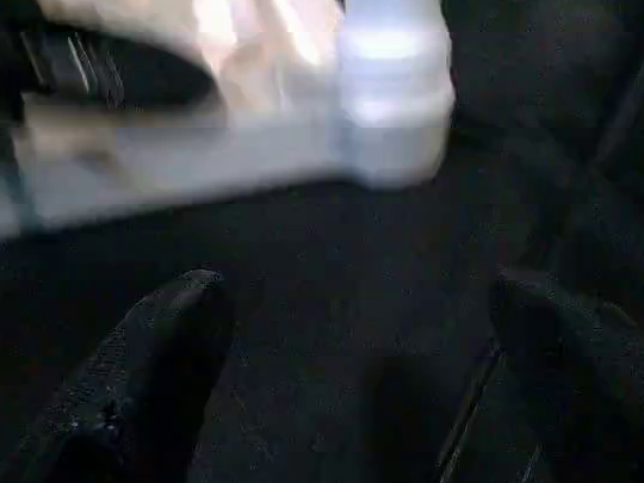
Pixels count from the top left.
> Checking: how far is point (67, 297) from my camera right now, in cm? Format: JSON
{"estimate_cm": 21.3}
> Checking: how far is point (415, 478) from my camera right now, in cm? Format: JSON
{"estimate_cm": 15.0}
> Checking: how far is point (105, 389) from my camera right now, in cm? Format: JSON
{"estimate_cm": 7.1}
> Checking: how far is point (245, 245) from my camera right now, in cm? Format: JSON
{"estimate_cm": 23.3}
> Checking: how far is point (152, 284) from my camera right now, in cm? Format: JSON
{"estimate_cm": 21.6}
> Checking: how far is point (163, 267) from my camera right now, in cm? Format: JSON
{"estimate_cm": 22.4}
